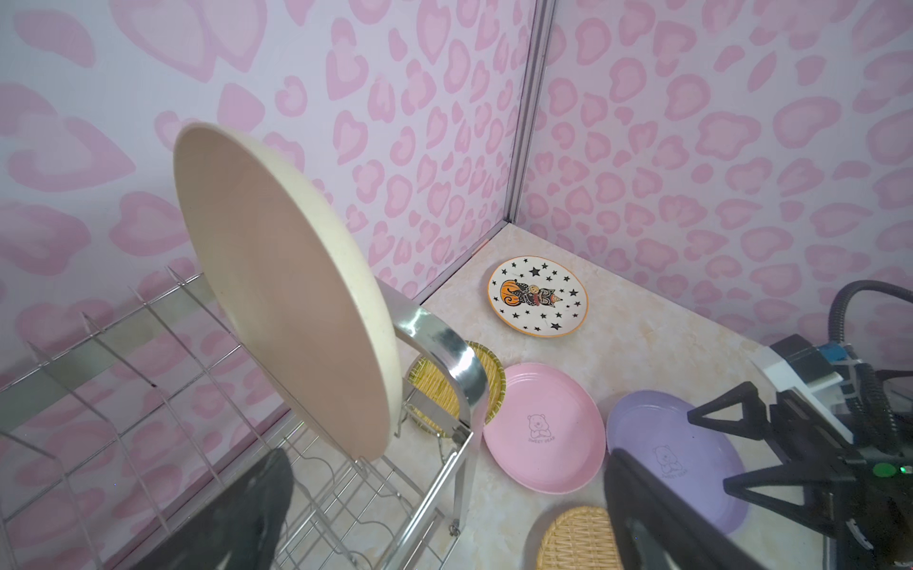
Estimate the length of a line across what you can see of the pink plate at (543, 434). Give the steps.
Real size ≈ 19.2 cm
Edges: (528, 487), (568, 375)
Apparent size = √((568 - 528)² + (487 - 375)²) = 119 px
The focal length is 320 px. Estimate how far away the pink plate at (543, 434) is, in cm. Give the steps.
Depth = focal length × real size / apparent size = 320 × 19.2 / 119 = 51.6 cm
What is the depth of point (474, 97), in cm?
60.5
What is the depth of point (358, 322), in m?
0.13
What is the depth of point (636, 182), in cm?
70.7
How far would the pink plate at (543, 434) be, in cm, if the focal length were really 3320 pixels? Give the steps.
Depth = focal length × real size / apparent size = 3320 × 19.2 / 119 = 535.7 cm
